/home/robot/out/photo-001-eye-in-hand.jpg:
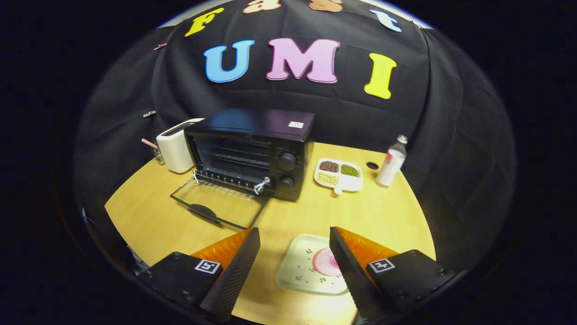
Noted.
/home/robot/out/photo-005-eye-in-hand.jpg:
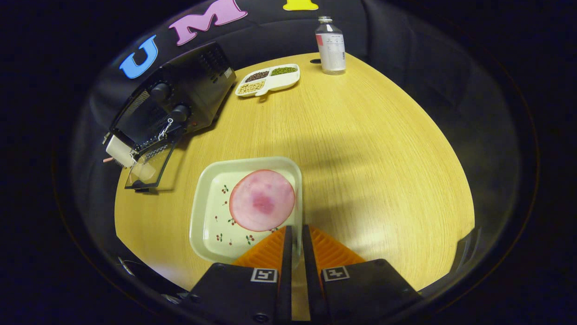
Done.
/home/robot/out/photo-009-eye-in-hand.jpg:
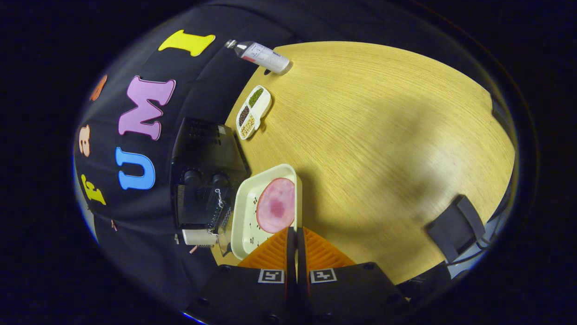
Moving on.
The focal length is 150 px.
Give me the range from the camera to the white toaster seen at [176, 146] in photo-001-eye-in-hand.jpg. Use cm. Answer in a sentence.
Relative to the camera, the white toaster seen at [176, 146] in photo-001-eye-in-hand.jpg sits at a depth of 39.9 cm.

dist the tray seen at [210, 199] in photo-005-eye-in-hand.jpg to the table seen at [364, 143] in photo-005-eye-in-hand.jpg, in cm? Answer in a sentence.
The straight-line distance between the tray seen at [210, 199] in photo-005-eye-in-hand.jpg and the table seen at [364, 143] in photo-005-eye-in-hand.jpg is 23.3 cm.

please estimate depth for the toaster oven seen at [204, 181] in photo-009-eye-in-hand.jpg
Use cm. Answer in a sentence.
The toaster oven seen at [204, 181] in photo-009-eye-in-hand.jpg is at a depth of 29.8 cm.

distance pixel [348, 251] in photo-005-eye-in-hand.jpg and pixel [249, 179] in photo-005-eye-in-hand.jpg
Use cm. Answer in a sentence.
The distance separating pixel [348, 251] in photo-005-eye-in-hand.jpg and pixel [249, 179] in photo-005-eye-in-hand.jpg is roughly 15.2 cm.

